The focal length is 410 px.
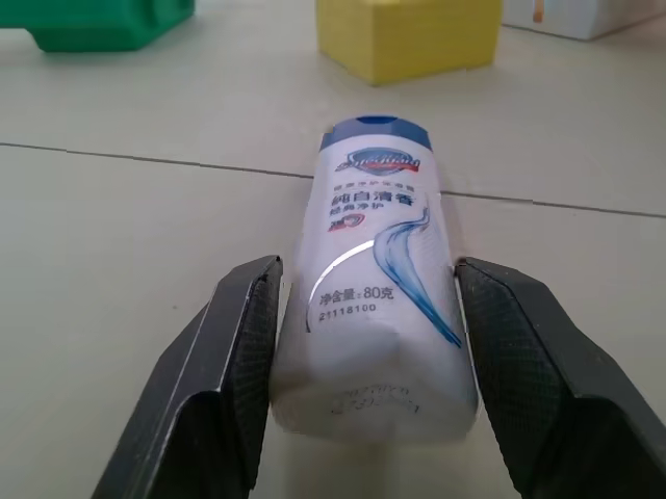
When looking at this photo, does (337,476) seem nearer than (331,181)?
Yes

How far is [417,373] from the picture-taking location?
7.5cm

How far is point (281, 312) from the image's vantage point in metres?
0.132

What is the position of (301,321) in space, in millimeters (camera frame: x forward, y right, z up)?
(86, -5, -15)

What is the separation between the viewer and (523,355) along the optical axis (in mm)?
68

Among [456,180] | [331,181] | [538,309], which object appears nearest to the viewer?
[538,309]

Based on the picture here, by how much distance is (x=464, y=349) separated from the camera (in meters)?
0.083

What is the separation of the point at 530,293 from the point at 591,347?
0.048ft

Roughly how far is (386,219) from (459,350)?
3.9 cm

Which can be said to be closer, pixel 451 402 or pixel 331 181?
pixel 451 402

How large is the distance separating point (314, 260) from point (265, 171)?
11.8 cm

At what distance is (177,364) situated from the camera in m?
0.063

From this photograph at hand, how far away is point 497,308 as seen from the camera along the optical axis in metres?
0.080

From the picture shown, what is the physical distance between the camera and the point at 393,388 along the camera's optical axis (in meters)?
0.077

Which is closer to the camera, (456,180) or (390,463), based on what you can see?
(390,463)

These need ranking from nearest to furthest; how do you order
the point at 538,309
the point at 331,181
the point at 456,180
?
the point at 538,309 → the point at 331,181 → the point at 456,180

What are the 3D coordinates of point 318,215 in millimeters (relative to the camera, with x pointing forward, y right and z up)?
(118, -2, 9)

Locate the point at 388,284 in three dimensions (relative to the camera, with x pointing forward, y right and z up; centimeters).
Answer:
(8.4, 1.3, -0.7)

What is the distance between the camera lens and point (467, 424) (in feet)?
0.266

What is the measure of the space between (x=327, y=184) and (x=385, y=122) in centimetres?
4.2

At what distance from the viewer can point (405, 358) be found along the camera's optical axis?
0.075 meters

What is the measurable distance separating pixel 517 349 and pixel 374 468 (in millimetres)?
44

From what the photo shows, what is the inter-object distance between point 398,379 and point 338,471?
0.103ft
